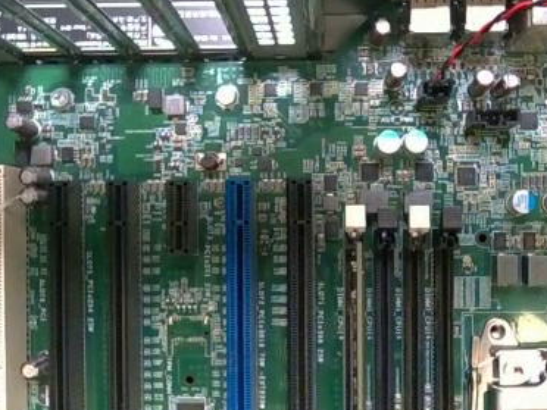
Operator: how far the spot at pixel (19, 185) from the spot at pixel (106, 334)
(in inches)
Robot: 2 inches
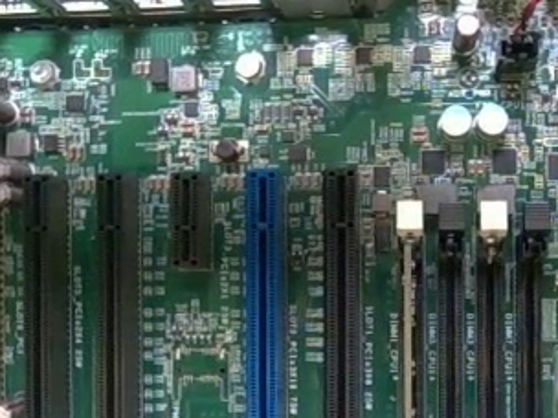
Operator: how far the spot at pixel (21, 22) from the spot at pixel (186, 231)
(in inches)
Robot: 3 inches
